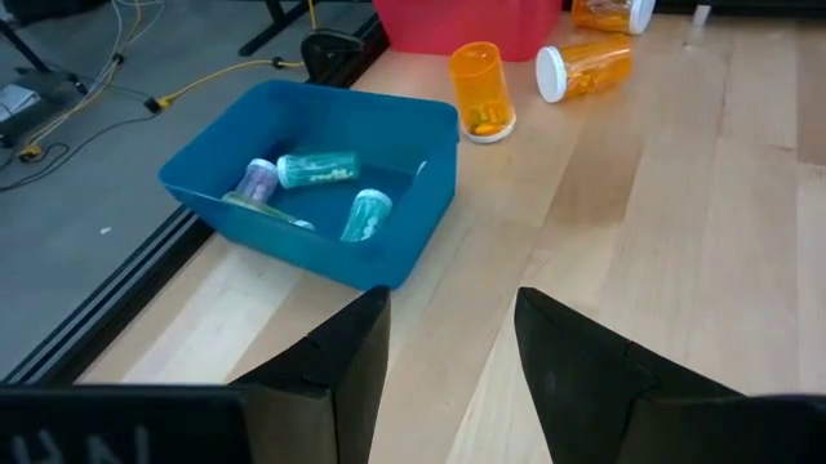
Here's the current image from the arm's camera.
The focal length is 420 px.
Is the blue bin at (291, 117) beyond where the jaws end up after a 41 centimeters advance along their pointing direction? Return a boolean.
false

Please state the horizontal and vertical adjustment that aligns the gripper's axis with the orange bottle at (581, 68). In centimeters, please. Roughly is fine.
right 13; up 7

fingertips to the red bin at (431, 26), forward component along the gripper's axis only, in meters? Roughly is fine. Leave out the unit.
0.38

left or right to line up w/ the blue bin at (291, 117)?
left

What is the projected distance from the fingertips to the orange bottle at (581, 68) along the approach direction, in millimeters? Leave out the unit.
274

